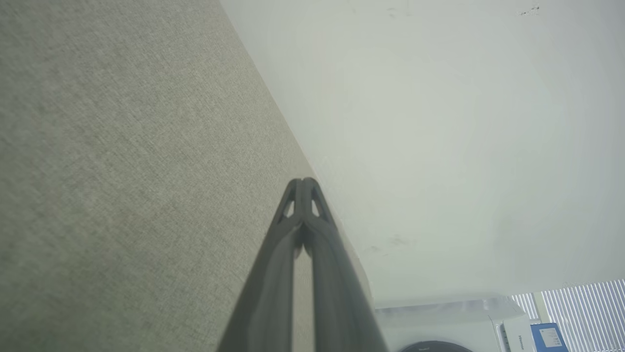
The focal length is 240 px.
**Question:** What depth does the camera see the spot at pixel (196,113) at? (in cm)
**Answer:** about 21.6 cm

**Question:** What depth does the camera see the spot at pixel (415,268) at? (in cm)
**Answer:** about 96.1 cm

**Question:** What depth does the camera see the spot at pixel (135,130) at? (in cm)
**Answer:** about 15.9 cm

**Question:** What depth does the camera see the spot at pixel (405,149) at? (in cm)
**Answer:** about 66.4 cm

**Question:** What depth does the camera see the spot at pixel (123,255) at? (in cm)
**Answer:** about 13.3 cm

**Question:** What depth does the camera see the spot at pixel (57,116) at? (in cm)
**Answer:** about 12.0 cm

